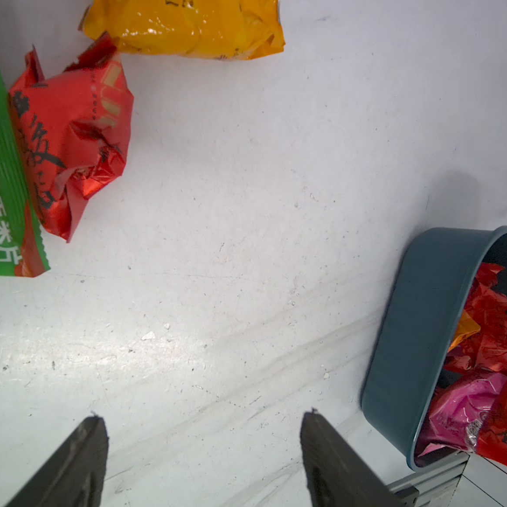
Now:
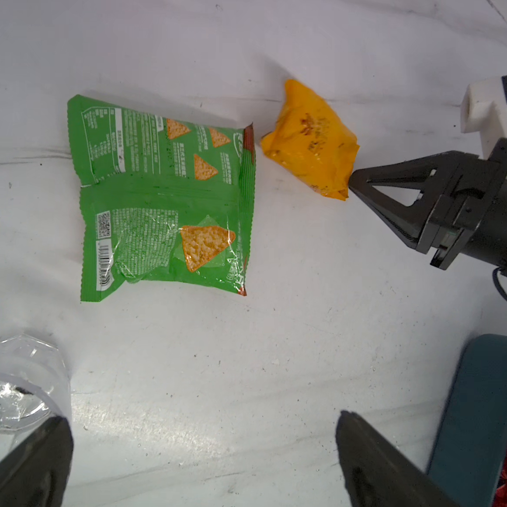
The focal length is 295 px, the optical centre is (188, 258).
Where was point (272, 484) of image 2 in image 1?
[174, 464]
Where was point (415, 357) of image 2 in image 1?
[347, 274]
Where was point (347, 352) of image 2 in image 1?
[255, 293]
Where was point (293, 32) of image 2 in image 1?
out of view
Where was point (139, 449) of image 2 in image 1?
out of view
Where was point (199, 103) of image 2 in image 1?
out of view
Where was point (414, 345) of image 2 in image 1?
[346, 261]
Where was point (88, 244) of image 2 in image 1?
out of view
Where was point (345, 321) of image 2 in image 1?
[248, 256]
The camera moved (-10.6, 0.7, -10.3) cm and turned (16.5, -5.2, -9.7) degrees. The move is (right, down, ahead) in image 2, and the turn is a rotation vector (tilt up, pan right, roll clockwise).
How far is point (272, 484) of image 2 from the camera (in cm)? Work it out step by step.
In image 1: (174, 464)
Lens distortion: small, but non-square pixels can throw off triangulation
Estimated depth ≈ 29.0 cm
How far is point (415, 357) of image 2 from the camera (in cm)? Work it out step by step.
In image 1: (347, 274)
Lens distortion: small, but non-square pixels can throw off triangulation
Estimated depth ≈ 35.1 cm
